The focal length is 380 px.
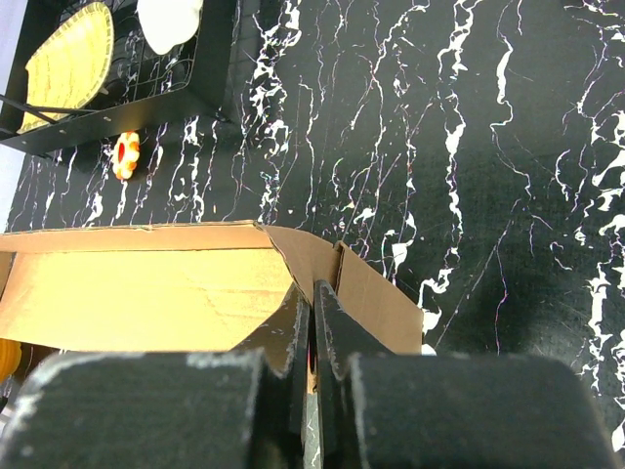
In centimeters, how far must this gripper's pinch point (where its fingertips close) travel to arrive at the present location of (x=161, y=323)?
9.4

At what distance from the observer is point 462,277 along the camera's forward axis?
1.004ft

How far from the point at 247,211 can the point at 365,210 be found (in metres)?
0.136

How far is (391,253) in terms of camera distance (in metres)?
0.336

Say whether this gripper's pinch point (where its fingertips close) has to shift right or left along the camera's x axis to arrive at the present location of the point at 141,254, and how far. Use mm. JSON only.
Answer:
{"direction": "left", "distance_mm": 97}

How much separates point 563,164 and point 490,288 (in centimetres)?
11.0

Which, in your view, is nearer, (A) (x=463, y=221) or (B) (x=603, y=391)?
(B) (x=603, y=391)

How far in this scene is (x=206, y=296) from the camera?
18.7 centimetres

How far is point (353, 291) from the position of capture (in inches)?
6.48

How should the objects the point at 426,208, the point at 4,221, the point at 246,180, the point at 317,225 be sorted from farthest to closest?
the point at 4,221 → the point at 246,180 → the point at 317,225 → the point at 426,208

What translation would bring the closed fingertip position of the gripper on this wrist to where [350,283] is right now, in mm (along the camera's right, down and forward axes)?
(16, 0, 13)

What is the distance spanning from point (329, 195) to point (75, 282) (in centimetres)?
22.5

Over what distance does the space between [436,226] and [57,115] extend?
20.24 inches

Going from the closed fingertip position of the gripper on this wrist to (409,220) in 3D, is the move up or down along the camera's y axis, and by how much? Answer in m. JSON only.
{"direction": "up", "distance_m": 0.035}

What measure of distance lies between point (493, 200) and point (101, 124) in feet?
1.539

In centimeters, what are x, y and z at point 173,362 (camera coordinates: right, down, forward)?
(-1.3, 1.1, 3.4)

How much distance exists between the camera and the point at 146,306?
20.2cm

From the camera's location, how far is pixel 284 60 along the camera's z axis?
0.436 metres

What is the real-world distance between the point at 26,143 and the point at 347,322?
0.658m

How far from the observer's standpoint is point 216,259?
0.621 ft

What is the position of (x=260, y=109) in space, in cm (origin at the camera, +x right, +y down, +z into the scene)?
(-6.4, -14.8, 43.8)

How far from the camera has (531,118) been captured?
0.306 meters

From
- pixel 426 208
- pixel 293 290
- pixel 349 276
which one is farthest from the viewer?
pixel 426 208

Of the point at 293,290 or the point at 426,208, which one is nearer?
the point at 293,290

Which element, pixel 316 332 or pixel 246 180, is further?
pixel 246 180

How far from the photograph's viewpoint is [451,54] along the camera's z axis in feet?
1.140

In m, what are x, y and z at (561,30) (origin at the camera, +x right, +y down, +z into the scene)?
(0.200, -0.170, 0.309)
